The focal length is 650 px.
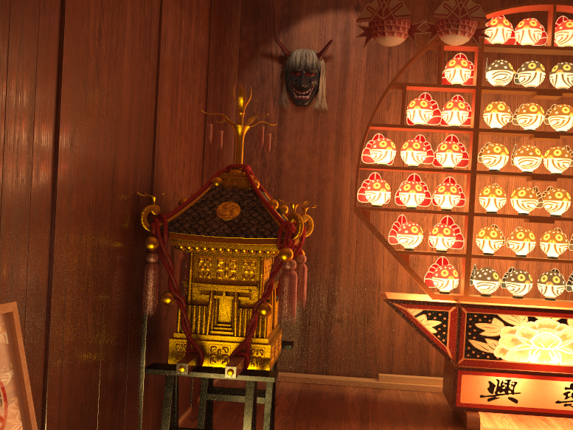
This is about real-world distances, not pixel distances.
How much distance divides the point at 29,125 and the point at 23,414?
0.66 m

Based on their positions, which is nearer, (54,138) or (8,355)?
(8,355)

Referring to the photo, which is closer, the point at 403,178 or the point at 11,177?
the point at 11,177

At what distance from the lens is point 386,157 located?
3.42 metres

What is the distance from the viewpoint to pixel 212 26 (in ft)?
11.0

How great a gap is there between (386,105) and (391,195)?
1.84ft

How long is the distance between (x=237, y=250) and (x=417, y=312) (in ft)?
4.13

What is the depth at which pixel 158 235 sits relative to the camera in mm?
2369

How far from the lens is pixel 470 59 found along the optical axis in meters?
3.99

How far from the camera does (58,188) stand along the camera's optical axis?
1728mm

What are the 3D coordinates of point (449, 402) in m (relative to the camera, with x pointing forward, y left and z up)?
(3.33, -0.85, -0.98)

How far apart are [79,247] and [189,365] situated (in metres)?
0.61

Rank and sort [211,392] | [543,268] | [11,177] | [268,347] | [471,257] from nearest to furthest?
1. [11,177]
2. [268,347]
3. [211,392]
4. [471,257]
5. [543,268]

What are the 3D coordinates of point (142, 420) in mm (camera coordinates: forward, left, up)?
(2523, 554, -795)

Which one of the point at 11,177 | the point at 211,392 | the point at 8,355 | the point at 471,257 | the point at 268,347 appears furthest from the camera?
the point at 471,257

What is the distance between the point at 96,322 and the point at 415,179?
6.66ft

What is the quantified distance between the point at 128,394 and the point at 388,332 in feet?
6.71

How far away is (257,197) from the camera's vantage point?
2.48 meters

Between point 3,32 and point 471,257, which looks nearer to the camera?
point 3,32

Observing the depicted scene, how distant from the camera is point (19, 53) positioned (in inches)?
60.1

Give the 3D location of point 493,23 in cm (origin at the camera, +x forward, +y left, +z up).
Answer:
(337, -108, 100)

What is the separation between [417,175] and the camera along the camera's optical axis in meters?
3.52

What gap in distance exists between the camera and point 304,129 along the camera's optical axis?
161 inches
